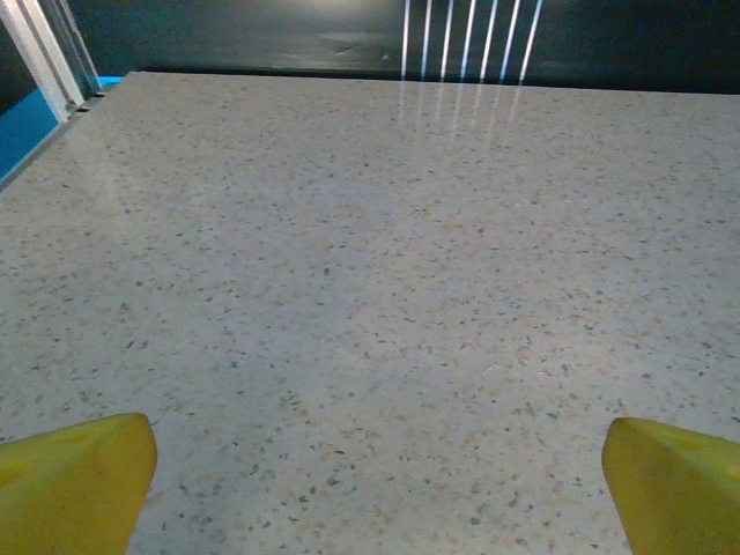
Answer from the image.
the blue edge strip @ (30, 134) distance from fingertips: 15.9 inches.
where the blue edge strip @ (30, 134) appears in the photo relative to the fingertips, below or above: Above.
